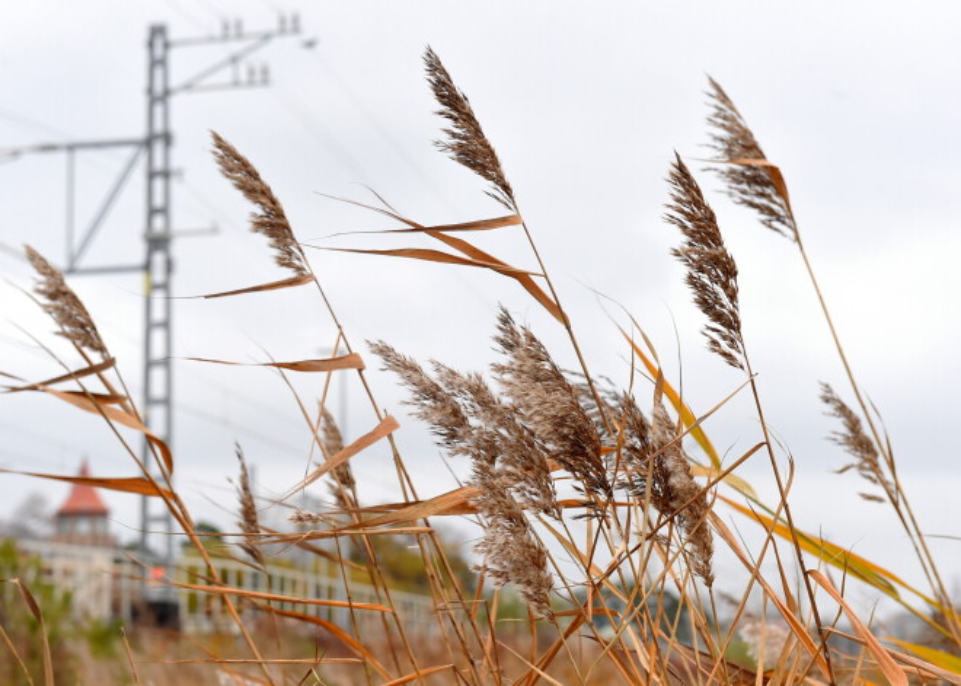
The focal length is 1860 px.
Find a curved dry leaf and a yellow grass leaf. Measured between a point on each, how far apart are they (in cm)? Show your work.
Curved dry leaf: at (469, 252), depth ≈ 184.5 cm
Yellow grass leaf: at (436, 258), depth ≈ 184.4 cm
Offset across the image ≈ 3.4 cm
Depth offset = 184.5 - 184.4 = 0.1 cm
Total distance = sqrt(offset across the image^2 + depth offset^2) = sqrt(3.4^2 + 0.1^2) = 3.4 cm
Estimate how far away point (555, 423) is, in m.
1.624
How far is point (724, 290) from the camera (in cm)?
174.5
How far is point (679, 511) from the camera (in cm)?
168.5
